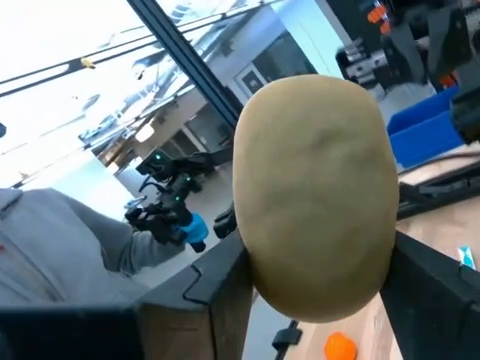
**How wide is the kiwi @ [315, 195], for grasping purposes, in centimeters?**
4.2

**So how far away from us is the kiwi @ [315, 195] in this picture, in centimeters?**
7.7

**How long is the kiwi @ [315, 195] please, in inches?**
2.6

